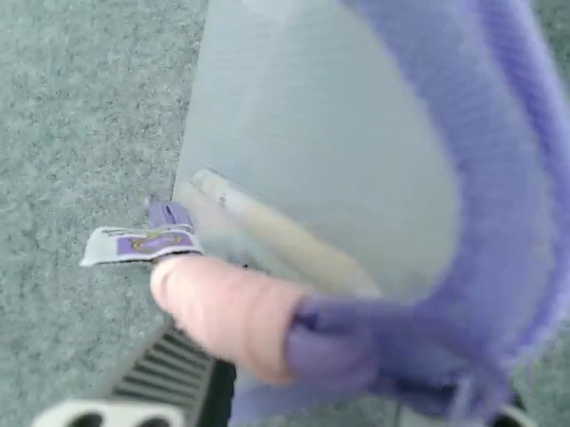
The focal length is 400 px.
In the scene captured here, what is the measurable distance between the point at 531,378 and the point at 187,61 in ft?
0.99

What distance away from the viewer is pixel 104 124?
285 millimetres

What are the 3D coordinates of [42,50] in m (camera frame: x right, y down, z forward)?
(-0.184, -0.125, 0.306)

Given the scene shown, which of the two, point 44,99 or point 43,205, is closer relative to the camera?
point 43,205

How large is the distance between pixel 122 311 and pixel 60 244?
6.2cm

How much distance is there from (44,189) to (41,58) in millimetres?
109

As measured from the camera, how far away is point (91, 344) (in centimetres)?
23.8

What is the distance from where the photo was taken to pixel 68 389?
0.23 meters

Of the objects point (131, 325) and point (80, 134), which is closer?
point (131, 325)

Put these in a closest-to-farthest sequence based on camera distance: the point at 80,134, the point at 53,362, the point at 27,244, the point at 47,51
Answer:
the point at 53,362, the point at 27,244, the point at 80,134, the point at 47,51

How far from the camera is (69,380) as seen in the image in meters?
0.23

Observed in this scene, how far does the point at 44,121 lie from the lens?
28.7 cm

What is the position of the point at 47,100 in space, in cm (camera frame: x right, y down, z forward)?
(-17.1, -8.2, 29.2)

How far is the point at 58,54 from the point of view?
0.999 feet

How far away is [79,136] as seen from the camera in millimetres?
282

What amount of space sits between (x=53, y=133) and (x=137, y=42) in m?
0.09

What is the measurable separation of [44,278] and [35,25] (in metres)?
0.20

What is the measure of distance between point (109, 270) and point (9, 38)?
21.0 cm

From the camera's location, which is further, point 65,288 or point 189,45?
point 189,45

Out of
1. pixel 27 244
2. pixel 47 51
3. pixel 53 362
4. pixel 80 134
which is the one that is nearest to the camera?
pixel 53 362

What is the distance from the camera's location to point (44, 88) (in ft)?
0.97

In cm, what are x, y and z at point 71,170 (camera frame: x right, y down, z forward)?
(-14.4, -3.0, 27.4)

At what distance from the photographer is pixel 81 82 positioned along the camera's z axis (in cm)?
29.6
